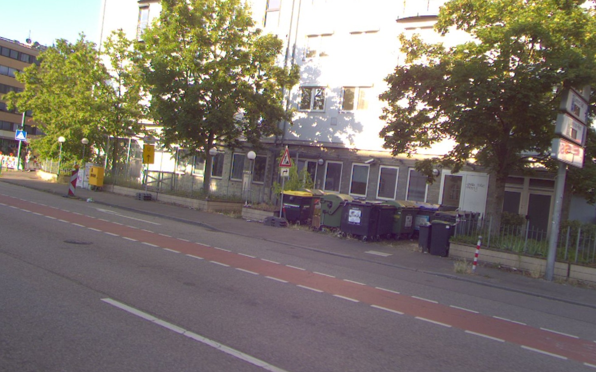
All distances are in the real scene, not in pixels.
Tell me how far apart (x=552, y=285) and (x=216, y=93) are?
1404cm

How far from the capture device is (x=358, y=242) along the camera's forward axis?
1543 cm

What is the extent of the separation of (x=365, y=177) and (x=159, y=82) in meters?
10.5

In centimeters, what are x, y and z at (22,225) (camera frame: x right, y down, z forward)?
(-606, 85, 1022)

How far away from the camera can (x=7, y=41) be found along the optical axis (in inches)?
2947

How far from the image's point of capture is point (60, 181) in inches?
1094

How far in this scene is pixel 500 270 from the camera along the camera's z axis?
1238 cm

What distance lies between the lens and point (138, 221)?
1471 centimetres

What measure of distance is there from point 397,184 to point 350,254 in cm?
949

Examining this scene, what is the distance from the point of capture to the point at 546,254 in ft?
40.0

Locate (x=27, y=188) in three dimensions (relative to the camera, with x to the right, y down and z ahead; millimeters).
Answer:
(-13623, 144, 23469)

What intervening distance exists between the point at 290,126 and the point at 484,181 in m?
10.8

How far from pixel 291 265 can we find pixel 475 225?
8846 mm

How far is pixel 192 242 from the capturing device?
11.3 m

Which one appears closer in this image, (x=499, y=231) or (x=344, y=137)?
(x=499, y=231)

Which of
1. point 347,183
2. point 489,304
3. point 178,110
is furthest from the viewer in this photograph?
point 347,183

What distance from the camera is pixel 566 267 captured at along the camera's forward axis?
11.7 m

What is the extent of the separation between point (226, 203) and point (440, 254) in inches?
424

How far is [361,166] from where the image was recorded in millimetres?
22727

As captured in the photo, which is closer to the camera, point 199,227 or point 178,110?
point 199,227

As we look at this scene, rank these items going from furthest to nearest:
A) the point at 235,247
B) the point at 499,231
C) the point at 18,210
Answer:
the point at 499,231 > the point at 18,210 > the point at 235,247

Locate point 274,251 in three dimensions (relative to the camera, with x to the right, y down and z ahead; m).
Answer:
(-0.59, 1.65, 11.72)

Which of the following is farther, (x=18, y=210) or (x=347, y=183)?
(x=347, y=183)
